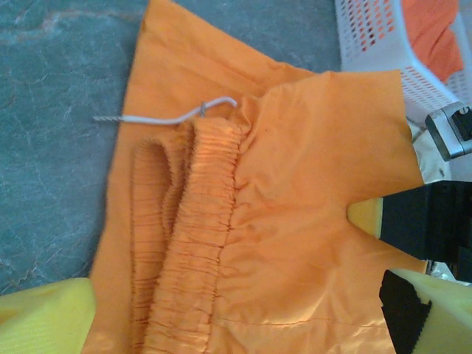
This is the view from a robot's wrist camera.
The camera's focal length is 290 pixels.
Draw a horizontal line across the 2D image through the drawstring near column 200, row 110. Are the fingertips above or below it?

below

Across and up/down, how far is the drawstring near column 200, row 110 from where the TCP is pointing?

29 millimeters left and 19 millimeters up

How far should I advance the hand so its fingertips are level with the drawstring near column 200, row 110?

166 millimeters

